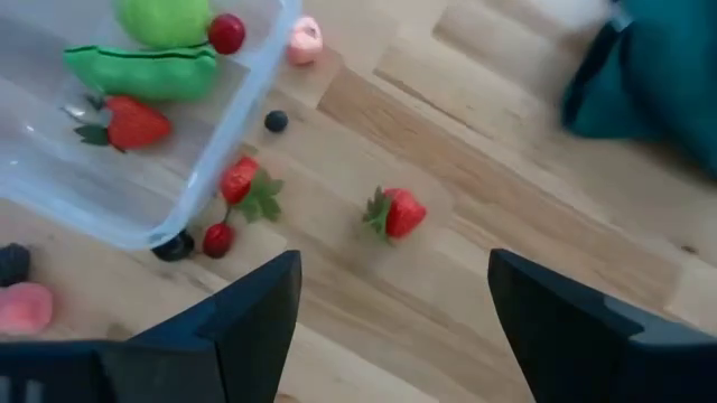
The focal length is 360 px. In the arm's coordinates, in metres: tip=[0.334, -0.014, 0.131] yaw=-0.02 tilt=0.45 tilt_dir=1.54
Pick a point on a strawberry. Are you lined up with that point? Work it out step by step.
Strawberry: pixel (394, 213)
Going straight down, the gripper lands at: (380, 248)
Error right in the picture ≈ 0.009 m
Error up in the picture ≈ 0.023 m
Picture right, in the arm's axes = (cos(yaw), sin(yaw)) = (cos(-0.02), sin(-0.02)) = (1.000, -0.020)
Picture up, in the arm's axes = (-sin(yaw), cos(yaw)) = (0.020, 1.000)
Move = error right · picture right + error up · picture up = 0.009 · (1.000, -0.020) + 0.023 · (0.020, 1.000) = (0.009, 0.023) m
Target = tip + move = (0.334, -0.014) + (0.009, 0.023) = (0.343, 0.009) m
Distance to move = √(0.009² + 0.023²) = 0.025 m
Lined up (within 0.02 m)? 0.025 ≥ 0.02, so no
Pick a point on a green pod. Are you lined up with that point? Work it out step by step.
Green pod: pixel (141, 67)
Going straight down, the gripper lands at: (380, 248)
Error right in the picture ≈ -0.147 m
Error up in the picture ≈ 0.110 m
Picture right, in the arm's axes = (cos(yaw), sin(yaw)) = (cos(-0.02), sin(-0.02)) = (1.000, -0.020)
Picture up, in the arm's axes = (-sin(yaw), cos(yaw)) = (0.020, 1.000)
Move = error right · picture right + error up · picture up = -0.147 · (1.000, -0.020) + 0.110 · (0.020, 1.000) = (-0.145, 0.113) m
Target = tip + move = (0.334, -0.014) + (-0.145, 0.113) = (0.189, 0.099) m
Distance to move = √((-0.145)² + 0.113²) = 0.184 m
Lined up (within 0.02 m)? 0.184 ≥ 0.02, so no
